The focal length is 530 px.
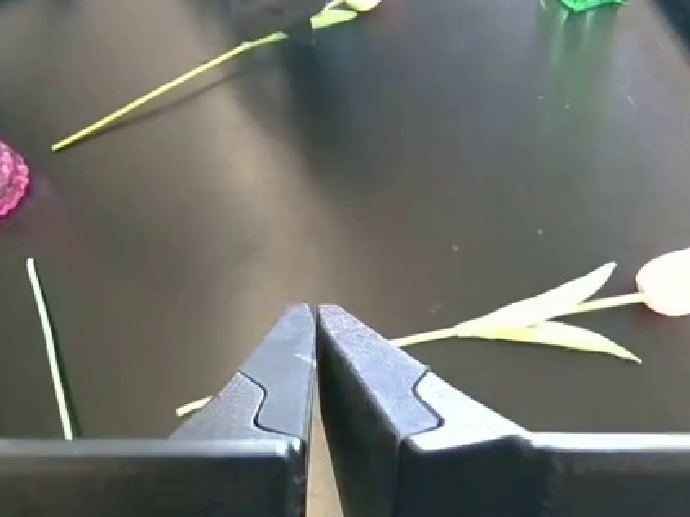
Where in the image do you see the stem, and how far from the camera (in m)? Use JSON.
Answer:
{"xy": [159, 93], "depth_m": 0.451}

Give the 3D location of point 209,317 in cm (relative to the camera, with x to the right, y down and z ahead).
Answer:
(-9.8, 4.2, 37.5)

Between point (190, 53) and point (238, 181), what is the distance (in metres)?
0.148

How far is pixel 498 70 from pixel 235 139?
208 mm

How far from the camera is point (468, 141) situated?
0.396m

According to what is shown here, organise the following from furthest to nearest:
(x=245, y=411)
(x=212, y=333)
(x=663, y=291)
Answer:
(x=212, y=333), (x=663, y=291), (x=245, y=411)

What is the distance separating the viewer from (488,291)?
1.175 ft

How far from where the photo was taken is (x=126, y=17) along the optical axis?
1.611 feet

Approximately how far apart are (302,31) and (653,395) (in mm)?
362

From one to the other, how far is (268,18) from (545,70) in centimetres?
20.8

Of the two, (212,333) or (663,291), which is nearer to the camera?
(663,291)

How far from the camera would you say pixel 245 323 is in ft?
1.213

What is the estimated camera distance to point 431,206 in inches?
15.06

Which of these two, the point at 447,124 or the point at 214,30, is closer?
the point at 447,124

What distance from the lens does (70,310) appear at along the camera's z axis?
0.389 m

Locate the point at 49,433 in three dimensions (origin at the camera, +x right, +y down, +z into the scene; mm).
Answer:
(-212, 126, 360)

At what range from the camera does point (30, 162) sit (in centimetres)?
44.5

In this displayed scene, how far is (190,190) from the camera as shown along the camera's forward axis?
412 millimetres
